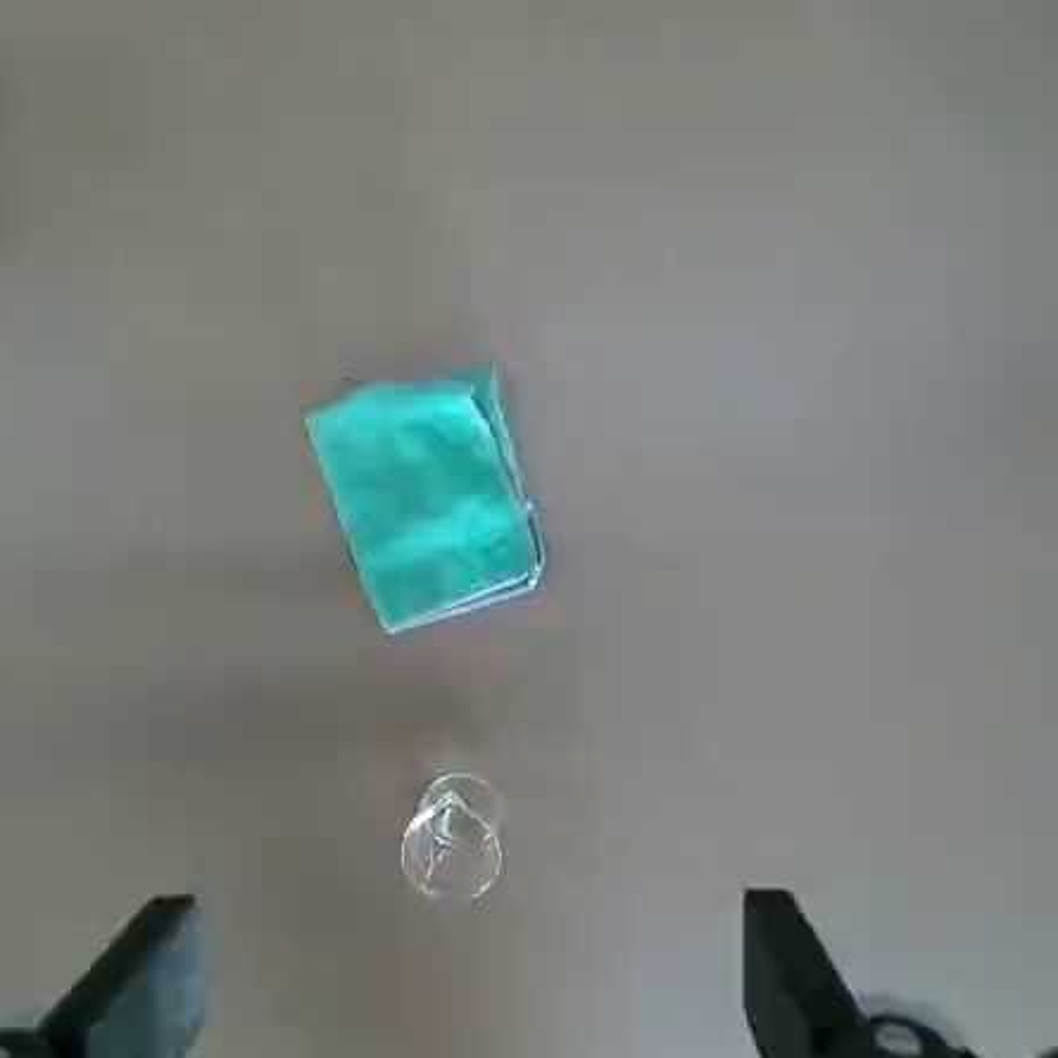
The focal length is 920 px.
To pick up the green cloth seen at (426, 500), how wide is it across? Use inches.
4.7
How far away from the viewer does the green cloth seen at (426, 500) sit? Use inches.
22.5
